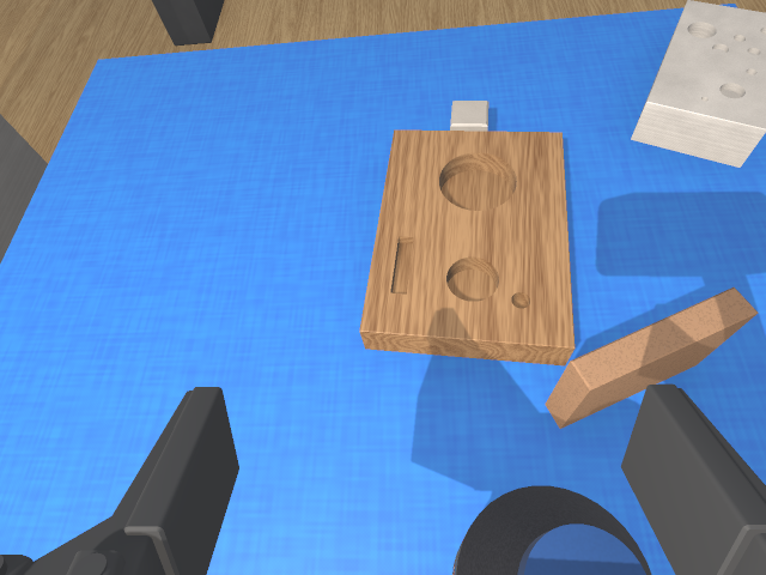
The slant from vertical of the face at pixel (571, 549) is 90 degrees.
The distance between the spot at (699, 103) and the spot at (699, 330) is 19.4 cm.
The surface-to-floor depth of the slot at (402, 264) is 0.7 cm.
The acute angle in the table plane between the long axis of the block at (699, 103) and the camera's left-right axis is 62 degrees.
